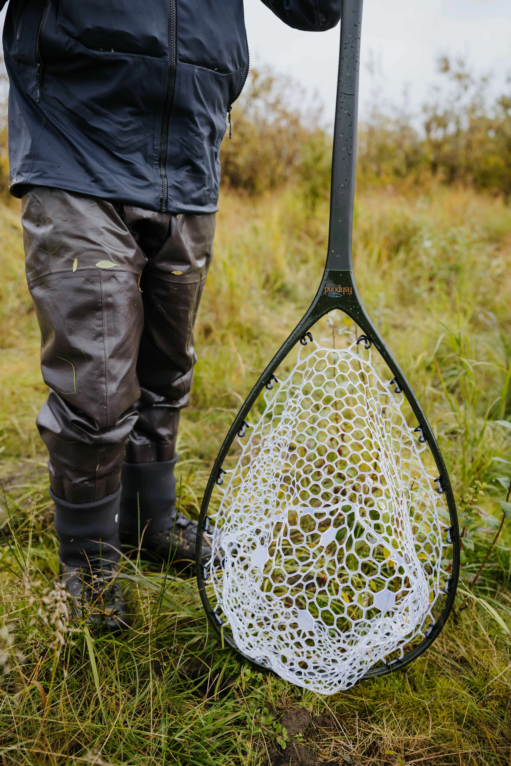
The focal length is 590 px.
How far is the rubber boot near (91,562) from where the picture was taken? 95.7 cm
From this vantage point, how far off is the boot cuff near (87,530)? 93.1 cm
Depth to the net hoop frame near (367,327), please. 81.0 cm
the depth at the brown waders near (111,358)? 85.6 cm
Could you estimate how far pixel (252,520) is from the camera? 92.5 cm
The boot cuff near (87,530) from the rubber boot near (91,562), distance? 6.4 cm
